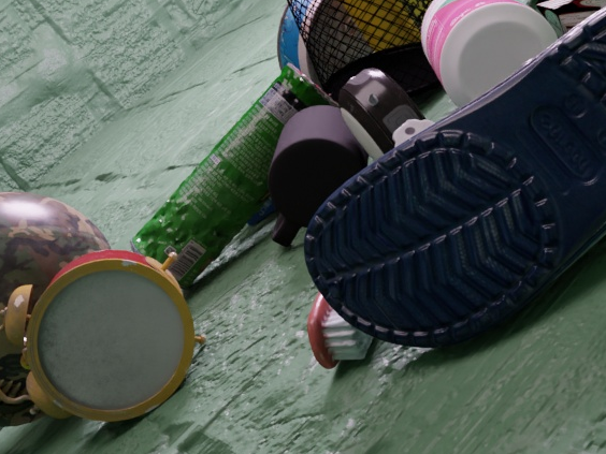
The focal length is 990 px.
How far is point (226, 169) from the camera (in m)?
0.857
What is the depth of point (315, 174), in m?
0.779
